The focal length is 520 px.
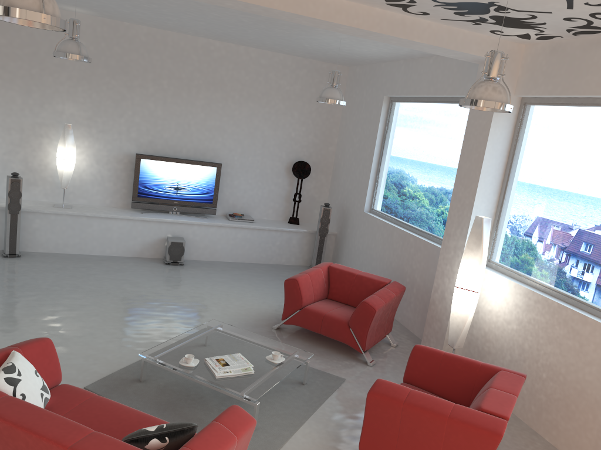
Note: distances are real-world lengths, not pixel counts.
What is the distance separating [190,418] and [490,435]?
7.36ft

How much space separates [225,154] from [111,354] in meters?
4.58

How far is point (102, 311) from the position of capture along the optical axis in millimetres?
5898

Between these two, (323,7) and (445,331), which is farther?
(445,331)

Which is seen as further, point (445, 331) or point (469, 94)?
point (445, 331)

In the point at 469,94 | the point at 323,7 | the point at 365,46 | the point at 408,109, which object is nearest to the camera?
the point at 469,94

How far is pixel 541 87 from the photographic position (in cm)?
497

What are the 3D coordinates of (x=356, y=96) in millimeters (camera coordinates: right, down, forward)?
(946, -2164, 8782)

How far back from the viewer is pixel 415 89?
23.2 feet

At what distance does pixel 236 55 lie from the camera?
27.9ft

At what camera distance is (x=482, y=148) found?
5.39 metres

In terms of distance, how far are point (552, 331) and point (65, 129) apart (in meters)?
6.82

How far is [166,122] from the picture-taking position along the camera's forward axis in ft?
27.5

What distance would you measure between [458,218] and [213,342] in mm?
2911

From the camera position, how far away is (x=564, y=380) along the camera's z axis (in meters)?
4.47

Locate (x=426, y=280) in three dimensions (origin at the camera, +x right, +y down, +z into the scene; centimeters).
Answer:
(158, 70, 648)

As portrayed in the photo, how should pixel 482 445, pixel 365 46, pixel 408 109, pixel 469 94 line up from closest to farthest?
1. pixel 482 445
2. pixel 469 94
3. pixel 365 46
4. pixel 408 109

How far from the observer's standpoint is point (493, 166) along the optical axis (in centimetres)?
543

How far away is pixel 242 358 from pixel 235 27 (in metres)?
4.38

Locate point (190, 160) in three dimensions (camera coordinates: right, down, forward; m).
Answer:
(-1.78, -1.05, 8.40)

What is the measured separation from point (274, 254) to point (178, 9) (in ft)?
13.8

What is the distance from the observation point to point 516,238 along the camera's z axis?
5303mm

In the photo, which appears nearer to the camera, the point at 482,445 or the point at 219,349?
the point at 482,445
